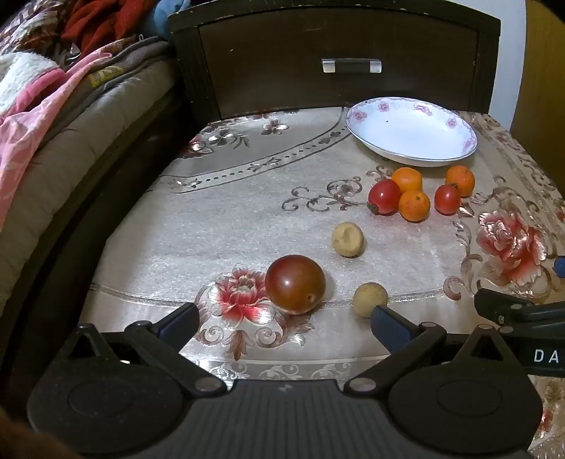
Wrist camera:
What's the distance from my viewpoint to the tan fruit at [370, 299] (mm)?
172
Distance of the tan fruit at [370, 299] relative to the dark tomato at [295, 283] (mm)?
53
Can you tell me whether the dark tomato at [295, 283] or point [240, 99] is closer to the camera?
dark tomato at [295, 283]
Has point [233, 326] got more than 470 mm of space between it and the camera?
no
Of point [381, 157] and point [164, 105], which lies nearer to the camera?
point [381, 157]
